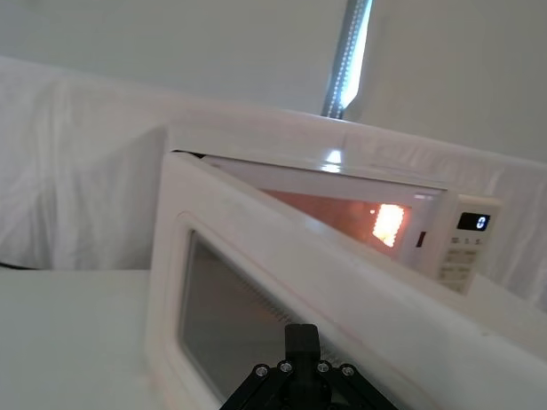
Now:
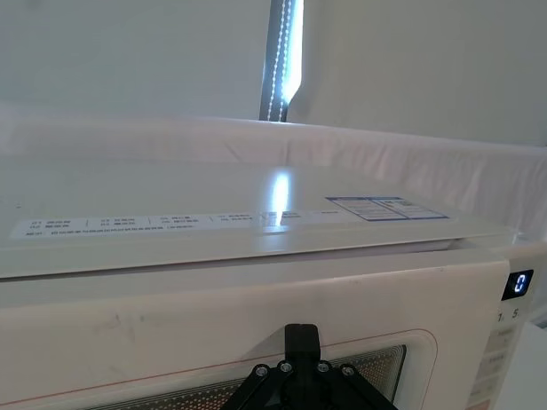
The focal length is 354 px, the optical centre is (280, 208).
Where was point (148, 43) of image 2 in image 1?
[249, 55]
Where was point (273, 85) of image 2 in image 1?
[335, 93]
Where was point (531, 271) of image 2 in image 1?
[488, 215]
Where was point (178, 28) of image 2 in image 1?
[271, 46]
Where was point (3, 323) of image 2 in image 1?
[250, 173]
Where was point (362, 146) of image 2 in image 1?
[399, 144]
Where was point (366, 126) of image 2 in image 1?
[405, 131]
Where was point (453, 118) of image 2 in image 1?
[483, 132]
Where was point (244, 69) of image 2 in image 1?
[314, 79]
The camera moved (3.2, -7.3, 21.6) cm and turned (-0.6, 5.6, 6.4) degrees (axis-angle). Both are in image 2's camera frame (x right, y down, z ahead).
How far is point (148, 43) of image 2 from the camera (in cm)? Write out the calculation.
In image 1: (249, 55)
Lens distortion: small
Corrected for the turn = (249, 55) rotated by (0.6, -5.6, -6.4) degrees = (196, 55)
Parallax in x = 196 - 148 = 48 px
Pixels from centre = 196 - 280 = -84 px
Depth = (focal length * move right - pixels from centre * move ahead) / parallax = (354 * 3.2 - (-84) * 21.6) / 48 = (1132.8 - (-1814.4)) / 48 = 2947.2 / 48 = 61.4 cm
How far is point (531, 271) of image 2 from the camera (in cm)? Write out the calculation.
In image 1: (488, 215)
Lens distortion: small
Corrected for the turn = (488, 215) rotated by (0.6, -5.6, -6.4) degrees = (443, 191)
Parallax in x = 443 - 531 = -88 px
Pixels from centre = 443 - 280 = 163 px
Depth = (focal length * move right - pixels from centre * move ahead) / parallax = (354 * 3.2 - 163 * 21.6) / (-88) = (1132.8 - 3520.8) / (-88) = -2388 / (-88) = 27.1 cm
